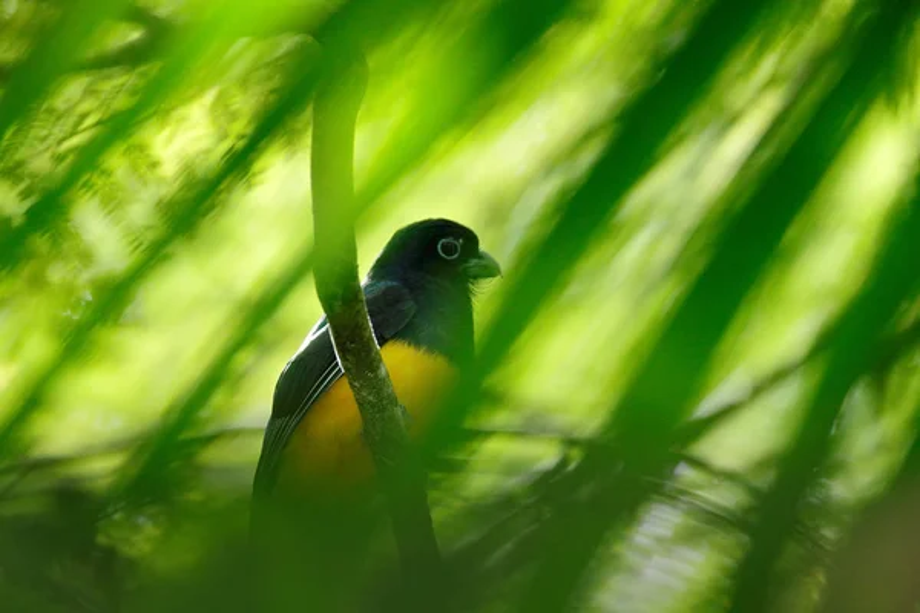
How much distance separates the camera from the bird at pixel [410, 357] (centimetres)? Answer in a sentence.
Answer:
The estimated depth of the bird at pixel [410, 357] from the camera is 64.0 cm.
Could you estimate how far point [798, 62] is from the camera (centimetres)? Answer in a sentence.
Answer:
In camera coordinates, point [798, 62] has a depth of 26.5 cm.
45 cm: is point [830, 26] farther than that from the camera?
Answer:
no
Tell me the distance from the camera to point [190, 235]. Measure in centimetres. Answer in a sentence.
Answer:
The z-distance from the camera to point [190, 235] is 26.2 cm.
Could you estimate how far point [632, 167] is from the camera (centimetres)? Answer in a sentence.
Answer:
From the viewpoint of this photo, point [632, 167] is 26.1 cm away.
What's the length of the vector from point [632, 167] to the bird at pixel [410, 357] (centimetres)? Answer in a sentence.
Answer:
The estimated distance from the bird at pixel [410, 357] to point [632, 167] is 38.5 cm.
